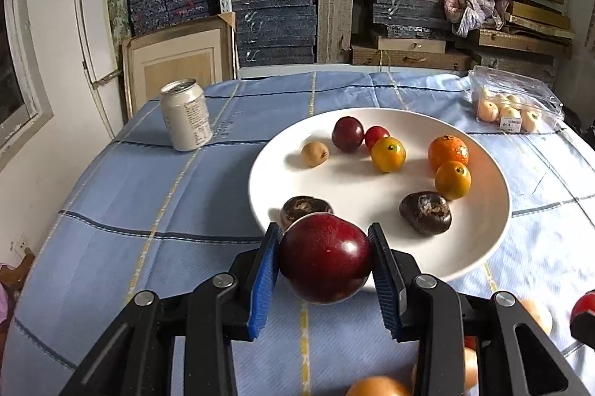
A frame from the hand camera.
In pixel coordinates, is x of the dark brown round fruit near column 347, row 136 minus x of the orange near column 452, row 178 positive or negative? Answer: Negative.
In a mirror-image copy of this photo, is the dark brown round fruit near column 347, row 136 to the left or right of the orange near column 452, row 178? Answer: Right.
